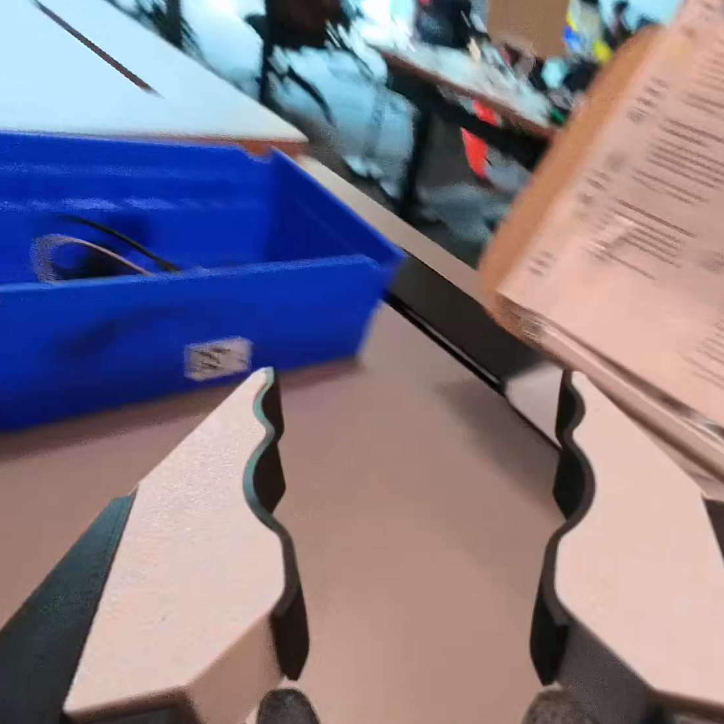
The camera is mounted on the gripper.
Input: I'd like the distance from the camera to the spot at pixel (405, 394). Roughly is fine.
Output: Around 0.45m.
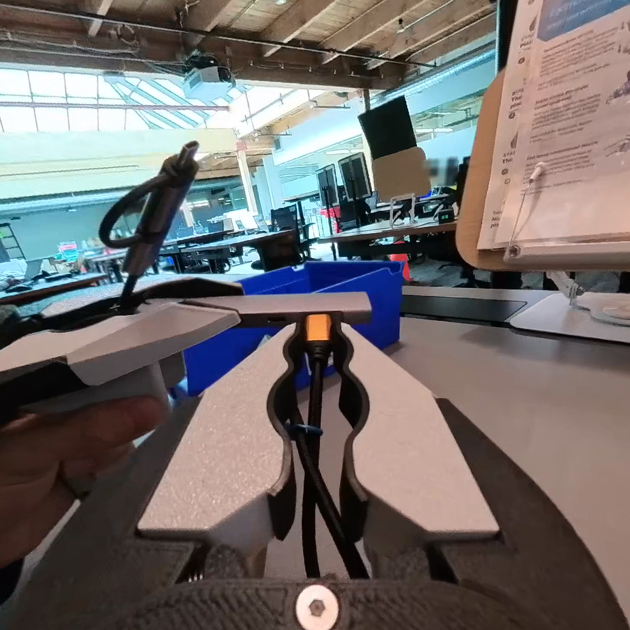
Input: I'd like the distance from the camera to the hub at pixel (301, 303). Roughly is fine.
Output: Around 0.16m.
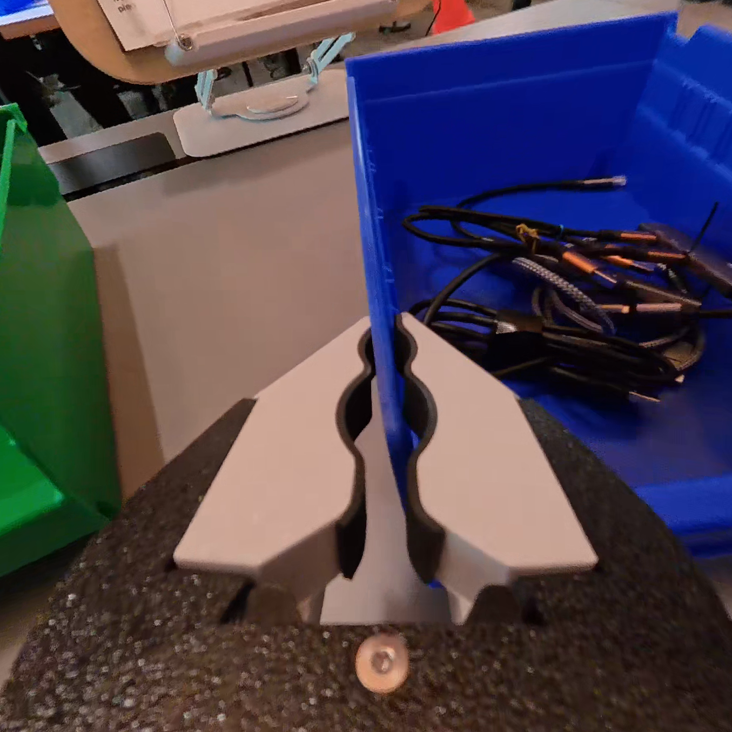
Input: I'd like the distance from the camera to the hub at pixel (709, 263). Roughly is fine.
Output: Around 0.21m.
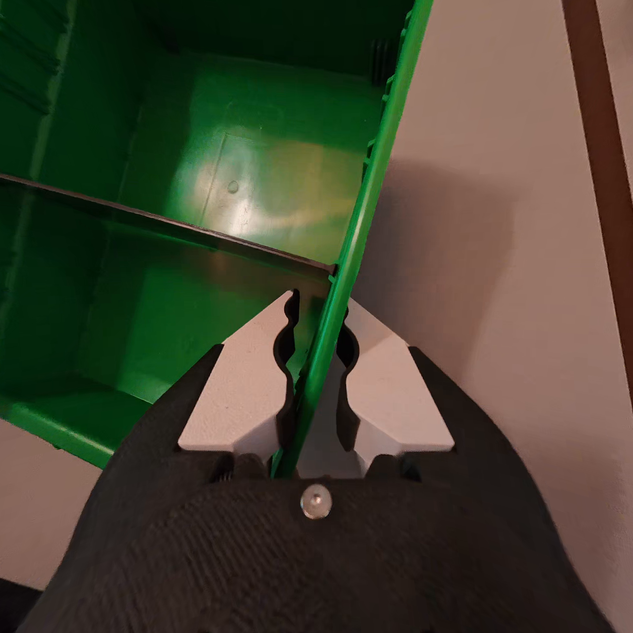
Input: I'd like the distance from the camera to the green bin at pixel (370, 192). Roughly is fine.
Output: Around 0.09m.
